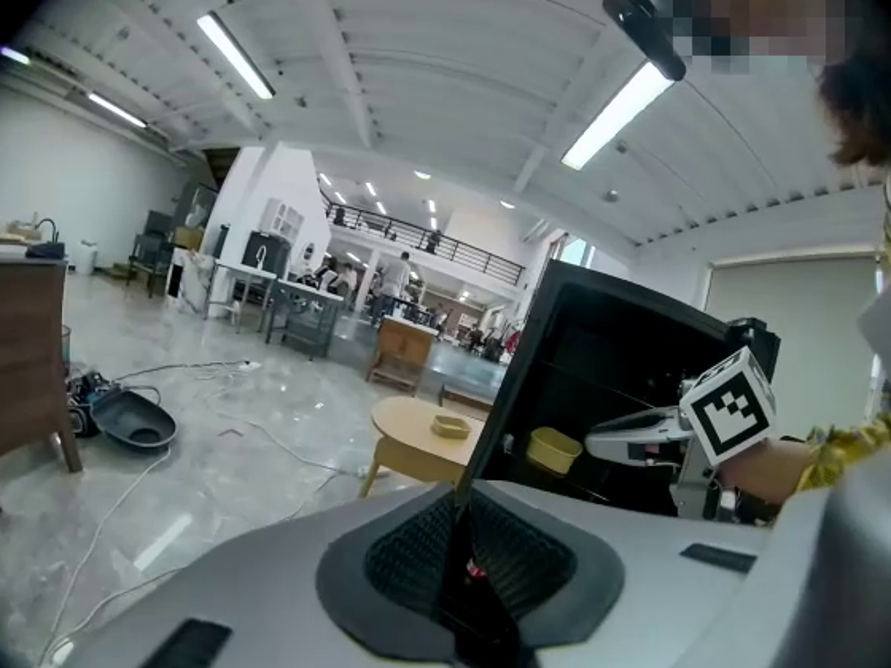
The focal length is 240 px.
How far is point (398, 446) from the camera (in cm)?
79.7
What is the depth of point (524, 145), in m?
1.89
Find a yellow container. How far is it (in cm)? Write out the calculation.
Pixel: (548, 455)
Edges: (530, 438), (573, 460)
Size in the image = sqrt((573 - 530)^2 + (460 - 438)^2) = 48 px
True size: about 10.1 cm
Depth = focal length * true size / size in the image = 240 * 10.1 / 48 = 50.5 cm
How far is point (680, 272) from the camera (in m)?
2.04
